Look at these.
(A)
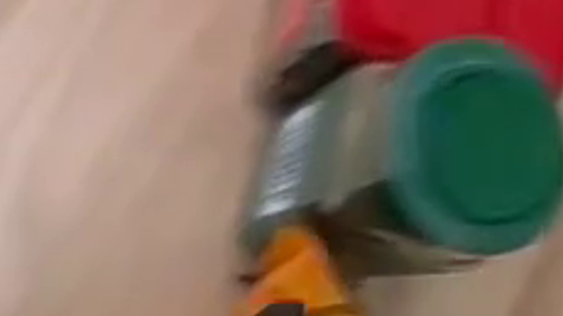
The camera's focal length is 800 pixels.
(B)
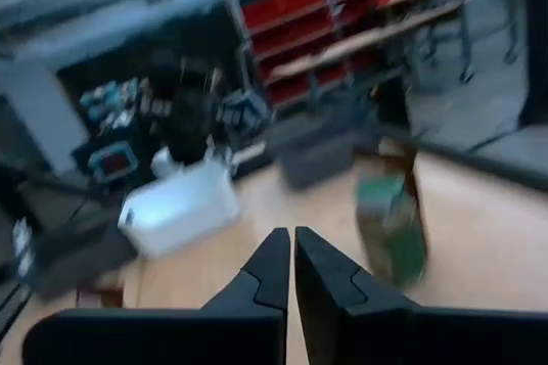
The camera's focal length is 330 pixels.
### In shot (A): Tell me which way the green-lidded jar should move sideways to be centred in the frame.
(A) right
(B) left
(B)

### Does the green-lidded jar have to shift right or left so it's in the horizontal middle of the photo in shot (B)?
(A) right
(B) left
(B)

